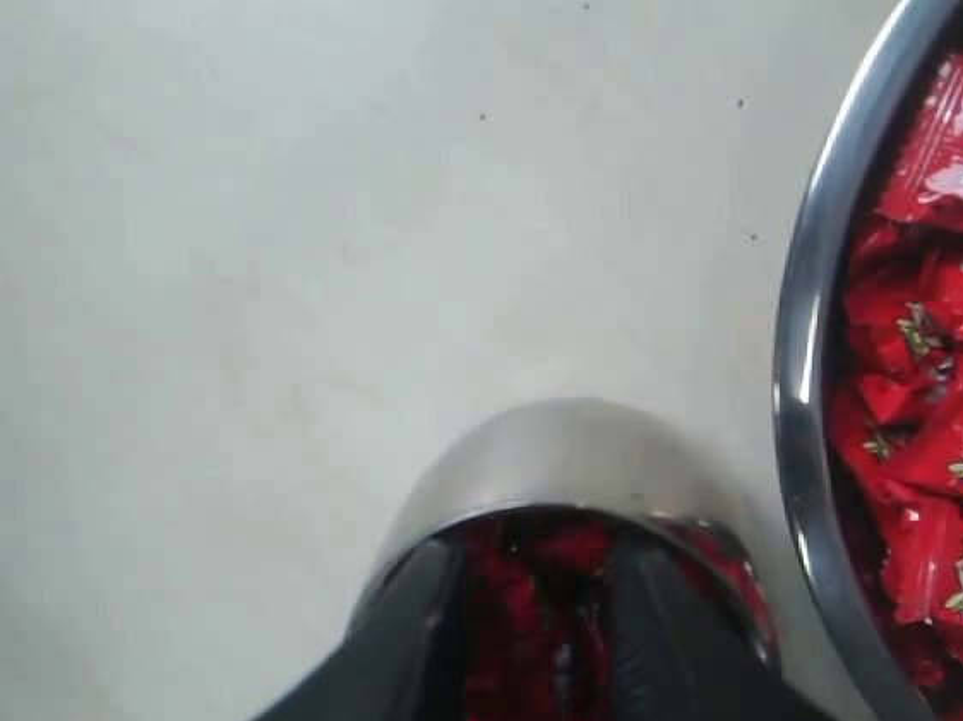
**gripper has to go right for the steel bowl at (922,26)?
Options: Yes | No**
Yes

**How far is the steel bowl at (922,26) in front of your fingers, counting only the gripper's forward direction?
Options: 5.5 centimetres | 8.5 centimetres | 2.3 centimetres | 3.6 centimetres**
5.5 centimetres

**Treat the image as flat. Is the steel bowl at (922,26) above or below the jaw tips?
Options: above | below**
above

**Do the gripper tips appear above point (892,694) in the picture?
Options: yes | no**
yes

